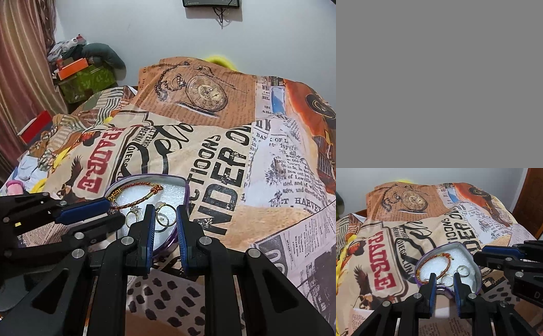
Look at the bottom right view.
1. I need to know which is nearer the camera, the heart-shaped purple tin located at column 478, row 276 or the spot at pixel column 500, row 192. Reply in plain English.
The heart-shaped purple tin located at column 478, row 276 is nearer.
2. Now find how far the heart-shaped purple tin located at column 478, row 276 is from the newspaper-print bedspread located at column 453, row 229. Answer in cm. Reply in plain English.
Just about 13.5 cm.
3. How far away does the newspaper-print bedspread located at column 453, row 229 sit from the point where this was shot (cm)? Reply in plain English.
24.2 cm or so.
